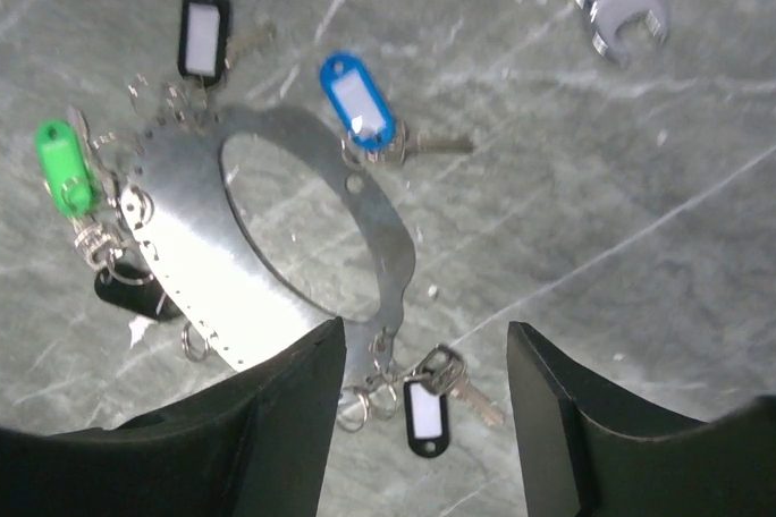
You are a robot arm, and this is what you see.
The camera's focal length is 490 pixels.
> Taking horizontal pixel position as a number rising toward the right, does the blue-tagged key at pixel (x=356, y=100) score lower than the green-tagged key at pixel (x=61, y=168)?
No
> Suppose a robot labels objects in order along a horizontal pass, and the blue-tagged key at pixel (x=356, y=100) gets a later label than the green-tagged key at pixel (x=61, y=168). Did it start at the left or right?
Left
